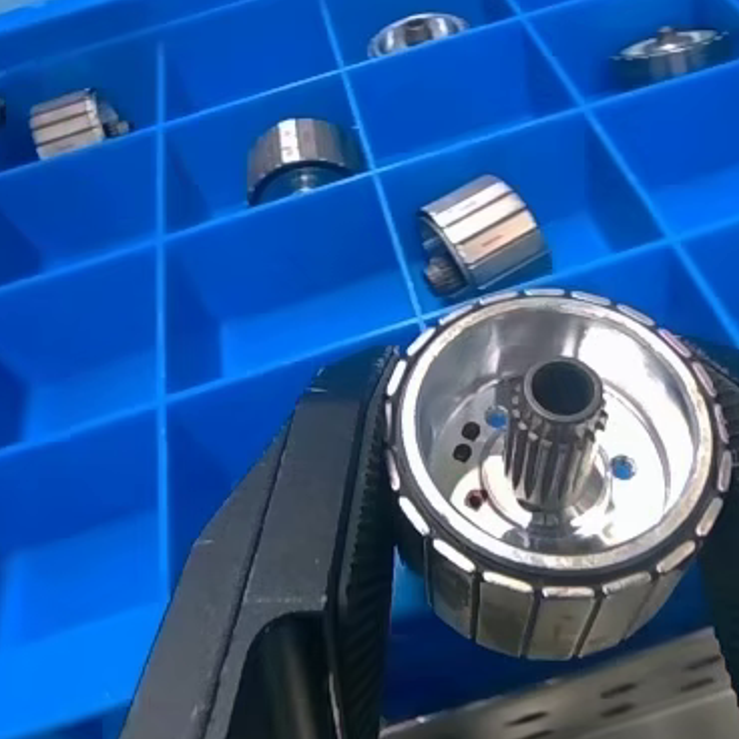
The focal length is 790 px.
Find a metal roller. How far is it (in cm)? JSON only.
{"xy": [561, 462], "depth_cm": 7.3}
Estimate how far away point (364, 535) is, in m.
0.068
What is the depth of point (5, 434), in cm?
19.3
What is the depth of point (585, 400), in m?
0.076
